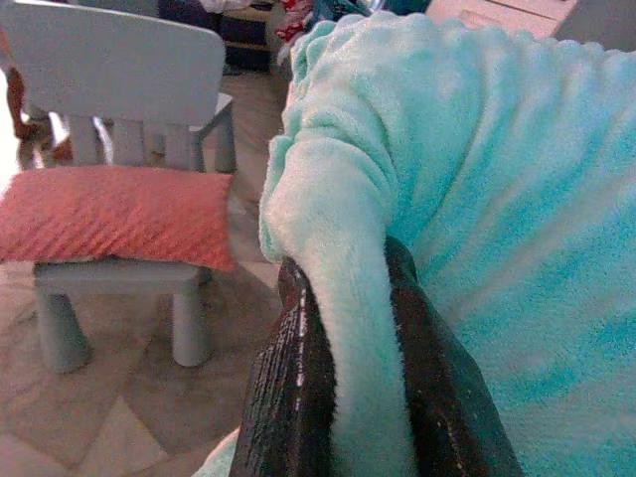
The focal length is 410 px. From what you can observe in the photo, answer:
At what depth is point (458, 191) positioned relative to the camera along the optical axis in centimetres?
10.6

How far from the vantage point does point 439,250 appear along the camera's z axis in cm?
10.5

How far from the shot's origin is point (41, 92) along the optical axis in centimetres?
71.7

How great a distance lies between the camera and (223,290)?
106.5 centimetres

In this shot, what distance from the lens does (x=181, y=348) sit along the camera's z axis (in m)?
0.867

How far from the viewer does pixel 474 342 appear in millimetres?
94

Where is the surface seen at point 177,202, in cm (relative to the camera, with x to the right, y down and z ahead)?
(-26.2, -6.5, 74.0)

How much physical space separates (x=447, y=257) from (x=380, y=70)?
0.169 ft

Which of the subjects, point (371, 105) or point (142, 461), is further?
point (142, 461)

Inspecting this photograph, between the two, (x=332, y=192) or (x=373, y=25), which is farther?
(x=373, y=25)

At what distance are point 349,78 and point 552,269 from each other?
2.78 inches

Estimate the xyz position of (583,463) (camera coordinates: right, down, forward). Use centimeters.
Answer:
(5.1, 4.4, 7.9)

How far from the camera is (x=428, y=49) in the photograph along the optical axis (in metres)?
0.112

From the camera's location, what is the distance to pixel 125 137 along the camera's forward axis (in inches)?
31.72

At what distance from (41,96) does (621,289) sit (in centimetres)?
88.9

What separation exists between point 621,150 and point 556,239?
3.1 centimetres

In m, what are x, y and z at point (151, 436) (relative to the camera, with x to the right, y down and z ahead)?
(-0.334, 0.393, 0.795)

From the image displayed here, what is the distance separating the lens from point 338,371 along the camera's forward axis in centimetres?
6.0

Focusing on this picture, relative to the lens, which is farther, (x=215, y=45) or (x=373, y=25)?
(x=215, y=45)

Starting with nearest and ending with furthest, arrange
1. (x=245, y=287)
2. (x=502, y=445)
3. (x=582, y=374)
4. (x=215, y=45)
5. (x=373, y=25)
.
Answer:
(x=502, y=445) < (x=582, y=374) < (x=373, y=25) < (x=215, y=45) < (x=245, y=287)

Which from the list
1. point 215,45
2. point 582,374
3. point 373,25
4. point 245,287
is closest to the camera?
point 582,374

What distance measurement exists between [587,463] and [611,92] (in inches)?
3.80

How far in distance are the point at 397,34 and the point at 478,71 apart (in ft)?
0.084
